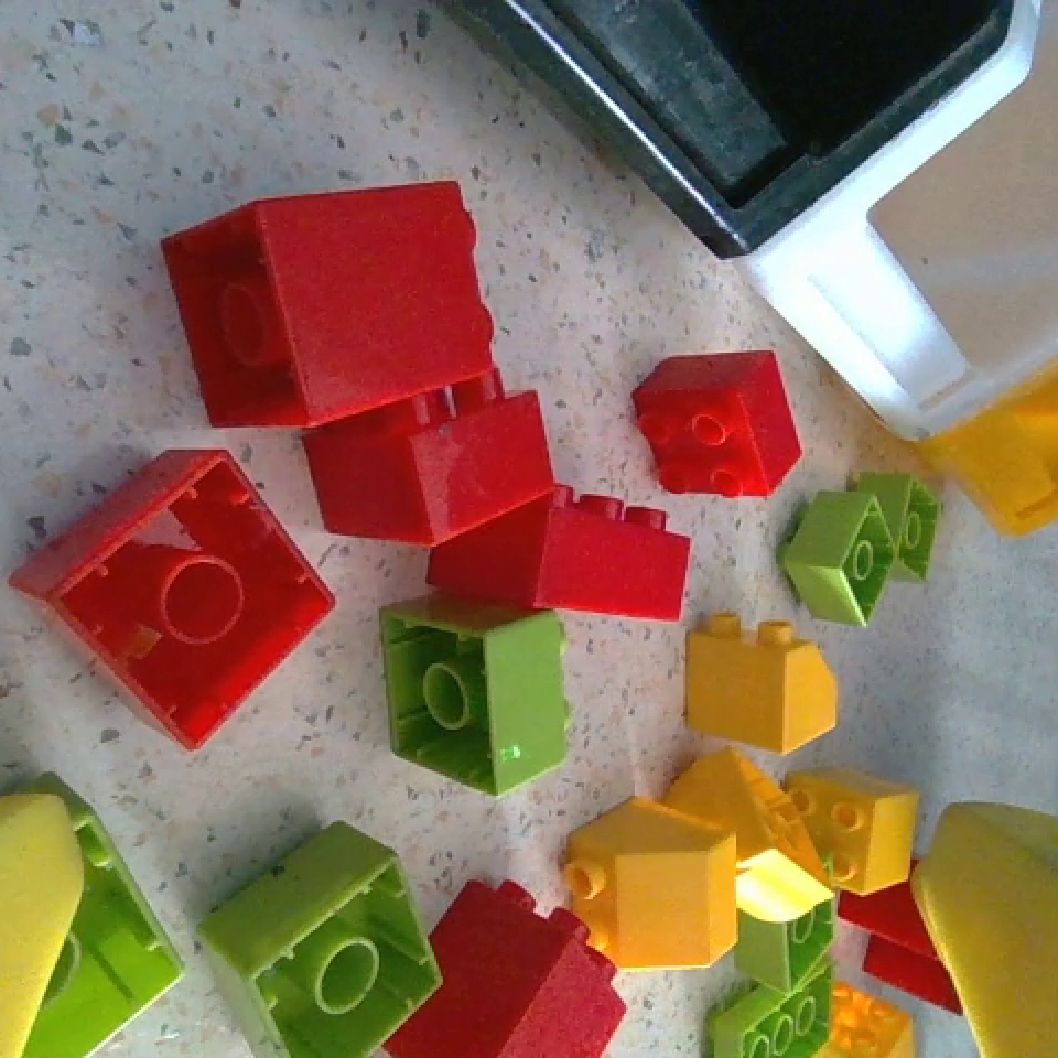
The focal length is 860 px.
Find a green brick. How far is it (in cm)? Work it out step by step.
Pixel: (474, 677)
Edges: (470, 602), (481, 789)
Size in the image = √((481 - 470)² + (789 - 602)²) = 187 px
True size ≈ 3.5 cm
Distance from the camera = focal length × true size / size in the image = 860 × 3.5 / 187 = 16.1 cm
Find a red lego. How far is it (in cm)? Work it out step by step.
Pixel: (181, 583)
Edges: (103, 502), (272, 669)
Size in the image = √((272 - 103)² + (669 - 502)²) = 238 px
True size ≈ 3.5 cm
Distance from the camera = focal length × true size / size in the image = 860 × 3.5 / 238 = 12.6 cm
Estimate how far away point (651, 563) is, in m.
0.182
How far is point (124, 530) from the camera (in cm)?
11.5
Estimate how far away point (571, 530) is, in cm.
16.4
